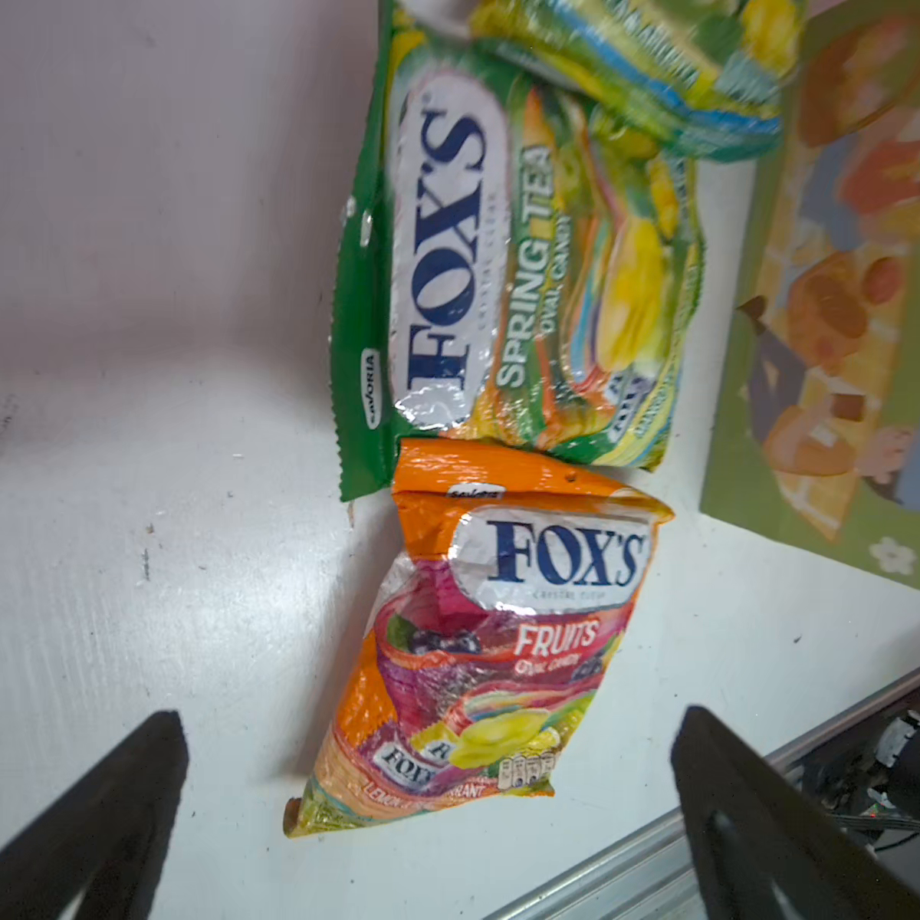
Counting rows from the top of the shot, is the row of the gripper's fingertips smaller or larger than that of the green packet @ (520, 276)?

larger

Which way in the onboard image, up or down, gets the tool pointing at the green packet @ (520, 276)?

up

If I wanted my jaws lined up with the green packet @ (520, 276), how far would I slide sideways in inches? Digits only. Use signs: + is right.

1.3

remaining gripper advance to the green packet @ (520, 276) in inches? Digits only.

4.2

